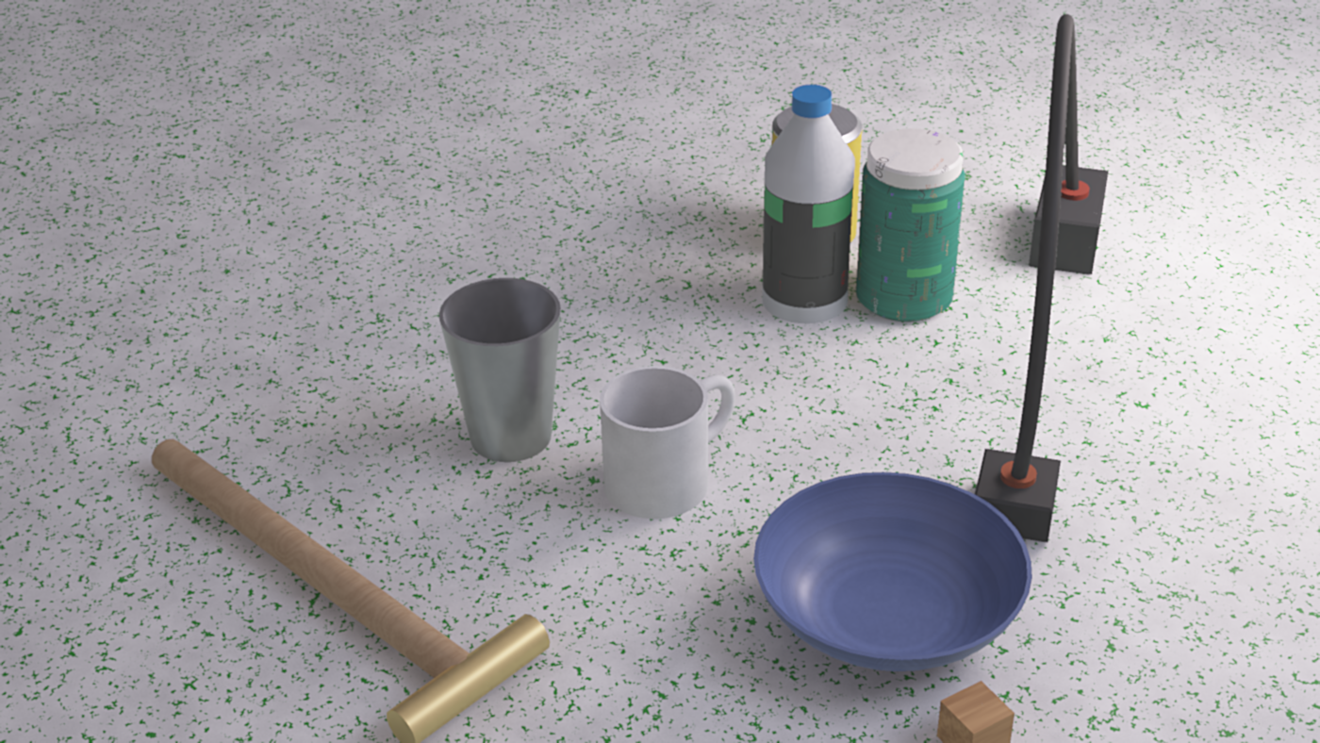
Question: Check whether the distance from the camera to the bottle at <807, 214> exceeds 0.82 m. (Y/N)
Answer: Y

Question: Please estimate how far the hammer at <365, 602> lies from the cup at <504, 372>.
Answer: Around 0.19 m, point to point.

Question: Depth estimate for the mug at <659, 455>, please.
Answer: Around 1.19 m.

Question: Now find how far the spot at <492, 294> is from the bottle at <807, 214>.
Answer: approx 0.25 m

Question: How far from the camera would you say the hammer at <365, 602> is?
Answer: The depth is 1.12 m.

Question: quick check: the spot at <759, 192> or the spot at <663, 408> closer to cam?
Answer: the spot at <663, 408>

